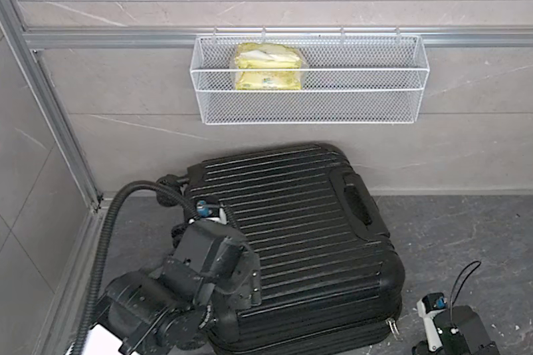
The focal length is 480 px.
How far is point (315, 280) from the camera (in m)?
0.81
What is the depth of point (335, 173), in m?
0.98
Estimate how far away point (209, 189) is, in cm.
93.2
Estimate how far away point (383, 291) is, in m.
0.82
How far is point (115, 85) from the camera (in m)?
1.04
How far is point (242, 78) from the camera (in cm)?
88.6
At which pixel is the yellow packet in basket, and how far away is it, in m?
(258, 67), 0.890 m
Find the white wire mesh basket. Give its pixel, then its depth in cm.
(343, 78), 91.4 cm
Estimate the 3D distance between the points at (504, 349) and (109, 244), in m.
0.81
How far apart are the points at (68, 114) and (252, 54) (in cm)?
49.5
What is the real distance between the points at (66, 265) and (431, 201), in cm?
91.0
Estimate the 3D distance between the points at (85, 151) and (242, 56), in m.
0.52
